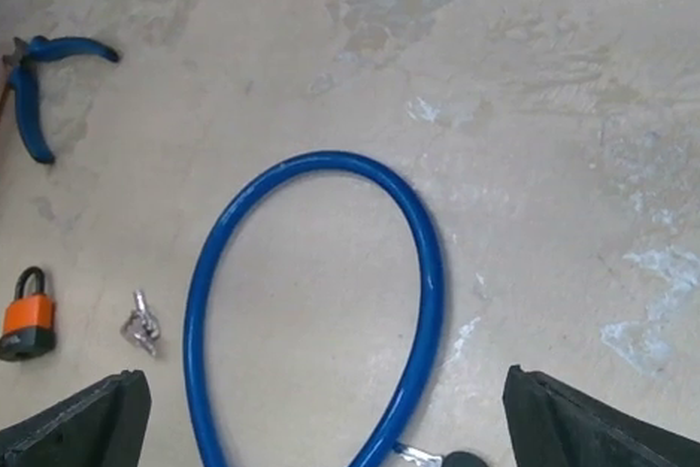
Which border of the frame, left or right, lies furthest from the padlock? -> right
If the gripper swept sideways toward the padlock, which of its sides, right or left, would the gripper reach last, as seen from the camera? -> left
